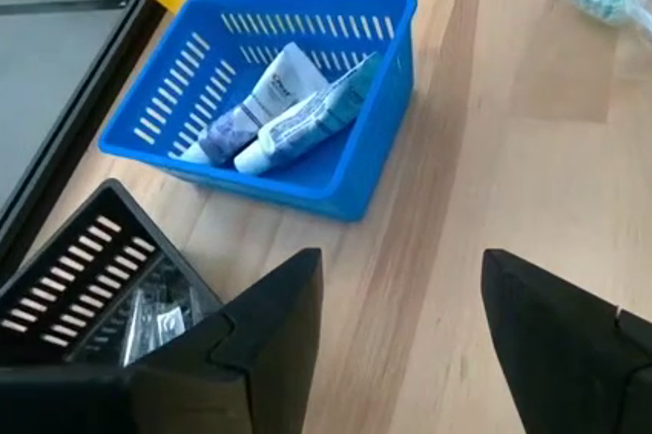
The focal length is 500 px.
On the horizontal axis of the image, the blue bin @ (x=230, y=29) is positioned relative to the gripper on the left.
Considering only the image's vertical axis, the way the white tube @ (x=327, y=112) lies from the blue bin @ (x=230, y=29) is down.
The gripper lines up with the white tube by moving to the left.
